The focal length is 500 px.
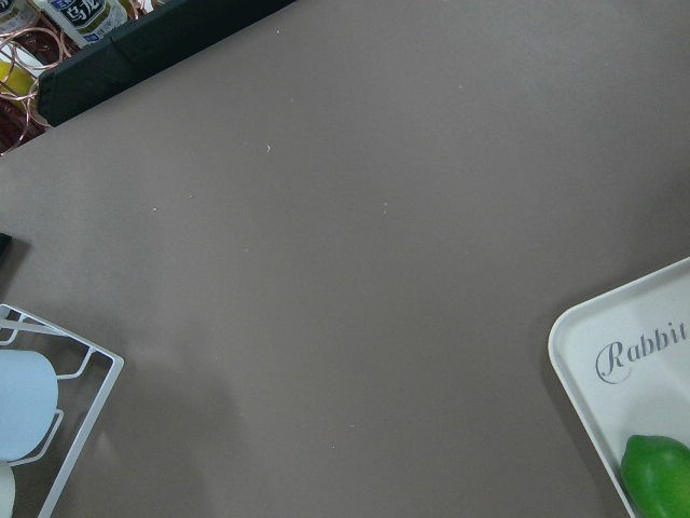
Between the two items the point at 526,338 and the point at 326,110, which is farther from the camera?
the point at 326,110

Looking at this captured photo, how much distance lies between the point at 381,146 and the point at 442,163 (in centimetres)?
5.6

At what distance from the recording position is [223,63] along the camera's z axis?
1.608ft

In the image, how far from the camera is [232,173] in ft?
1.508

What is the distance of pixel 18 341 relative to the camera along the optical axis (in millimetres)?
449

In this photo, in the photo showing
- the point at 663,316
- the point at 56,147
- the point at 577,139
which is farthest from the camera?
the point at 56,147

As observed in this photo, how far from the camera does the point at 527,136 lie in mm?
426

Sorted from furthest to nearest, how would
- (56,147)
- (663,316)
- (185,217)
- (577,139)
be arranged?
1. (56,147)
2. (185,217)
3. (577,139)
4. (663,316)

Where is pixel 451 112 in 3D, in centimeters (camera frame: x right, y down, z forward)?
(9.3, -13.1, 44.2)

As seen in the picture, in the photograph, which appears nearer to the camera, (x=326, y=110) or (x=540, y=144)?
(x=540, y=144)

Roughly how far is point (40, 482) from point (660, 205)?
554 mm

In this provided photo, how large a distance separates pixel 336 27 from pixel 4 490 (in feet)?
1.512

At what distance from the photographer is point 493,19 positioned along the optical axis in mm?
457

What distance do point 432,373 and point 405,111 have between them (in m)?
0.229

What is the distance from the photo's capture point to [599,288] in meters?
0.389

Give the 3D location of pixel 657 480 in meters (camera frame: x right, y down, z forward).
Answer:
(0.196, 0.138, 0.314)

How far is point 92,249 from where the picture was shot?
0.462m

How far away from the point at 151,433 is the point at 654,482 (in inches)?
14.52

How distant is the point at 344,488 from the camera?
38.1 centimetres

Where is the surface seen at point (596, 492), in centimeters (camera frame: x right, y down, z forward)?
(17.9, 16.4, 35.6)

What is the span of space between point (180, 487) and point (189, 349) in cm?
10.9

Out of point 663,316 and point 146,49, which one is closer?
point 663,316

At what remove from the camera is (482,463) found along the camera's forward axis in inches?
14.62
